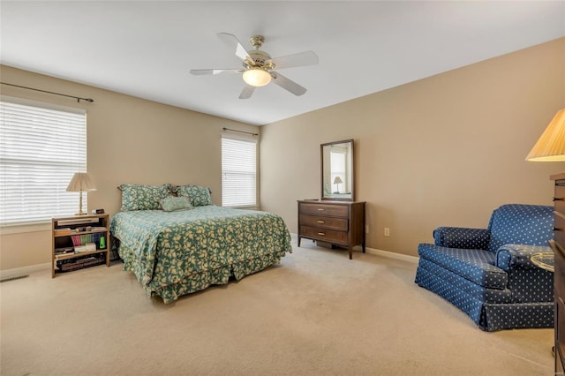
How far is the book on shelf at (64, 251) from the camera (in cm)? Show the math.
Edge pixels: (55, 251), (73, 249)
Physical size ≈ 23.9 cm
Apparent size = sqrt((73 - 55)^2 + (251 - 249)^2) = 18 px
Focal length ≈ 240 px
Distance = focal length * physical size / apparent size = 240 * 23.9 / 18 = 318.7 cm
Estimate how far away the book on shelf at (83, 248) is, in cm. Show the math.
Edge pixels: (73, 249), (96, 246)
Physical size ≈ 29.4 cm
Apparent size = sqrt((96 - 73)^2 + (249 - 246)^2) = 23 px
Distance = focal length * physical size / apparent size = 240 * 29.4 / 23 = 306.8 cm
